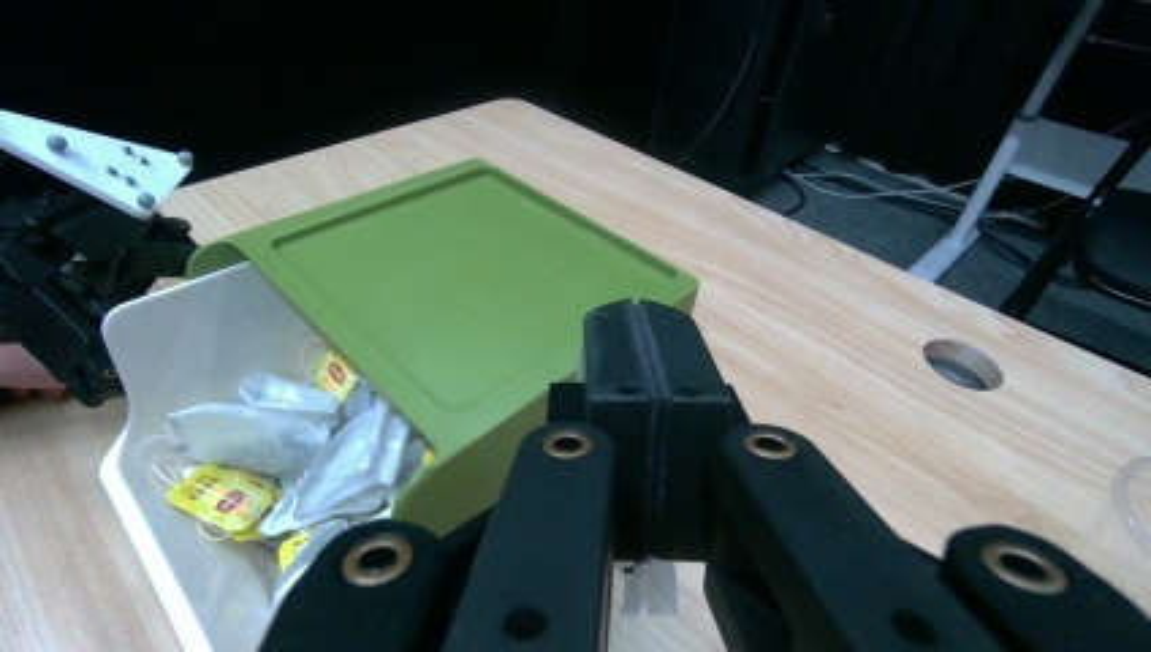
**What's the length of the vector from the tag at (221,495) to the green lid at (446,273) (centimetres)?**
13.0 centimetres

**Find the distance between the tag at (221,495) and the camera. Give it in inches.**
9.3 inches

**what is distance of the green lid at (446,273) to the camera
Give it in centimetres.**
22.3 centimetres

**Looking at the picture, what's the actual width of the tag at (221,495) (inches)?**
1.3 inches

